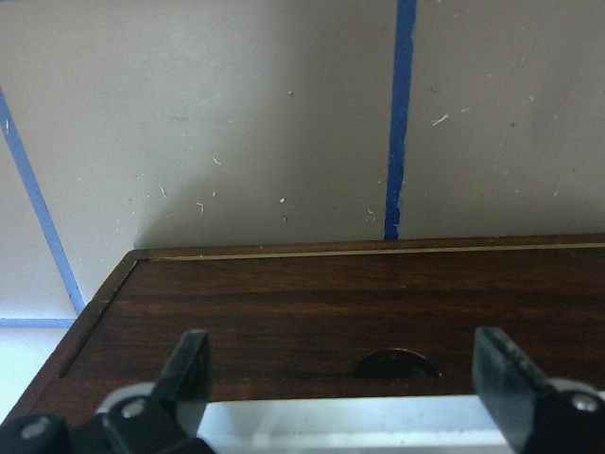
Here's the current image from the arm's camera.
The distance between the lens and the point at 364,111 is 26 cm.
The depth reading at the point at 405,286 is 28 cm.
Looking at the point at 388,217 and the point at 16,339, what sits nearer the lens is the point at 388,217.
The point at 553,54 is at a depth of 24 cm.
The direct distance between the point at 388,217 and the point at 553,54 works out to 13 cm.
